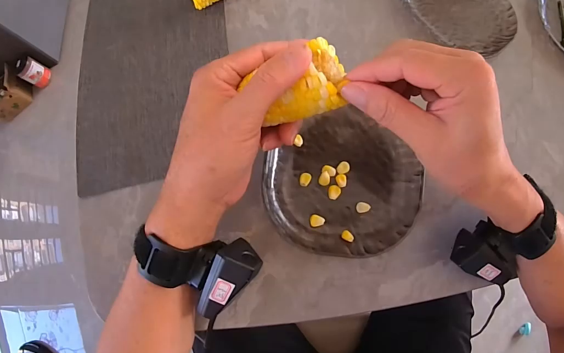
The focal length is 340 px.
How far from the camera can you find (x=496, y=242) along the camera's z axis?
0.237 meters

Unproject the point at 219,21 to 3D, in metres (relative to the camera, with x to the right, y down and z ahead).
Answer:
(-0.071, -0.177, 0.353)

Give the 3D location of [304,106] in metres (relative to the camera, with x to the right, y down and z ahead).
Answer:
(0.015, -0.048, 0.227)

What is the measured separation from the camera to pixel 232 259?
0.789 feet

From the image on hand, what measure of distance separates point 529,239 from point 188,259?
10.57 inches

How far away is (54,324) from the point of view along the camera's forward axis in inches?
107.10

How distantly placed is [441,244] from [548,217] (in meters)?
0.115

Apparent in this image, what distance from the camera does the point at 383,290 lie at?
0.297m

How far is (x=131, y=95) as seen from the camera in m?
0.350

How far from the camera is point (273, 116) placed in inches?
9.29

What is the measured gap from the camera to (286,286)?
31.0cm

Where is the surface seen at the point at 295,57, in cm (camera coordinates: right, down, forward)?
(0.9, -7.6, 20.5)

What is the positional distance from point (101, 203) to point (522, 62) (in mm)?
520

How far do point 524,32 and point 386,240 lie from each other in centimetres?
33.1

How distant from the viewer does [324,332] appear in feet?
1.890

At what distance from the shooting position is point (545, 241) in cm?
20.7

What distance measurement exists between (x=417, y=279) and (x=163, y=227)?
235 mm
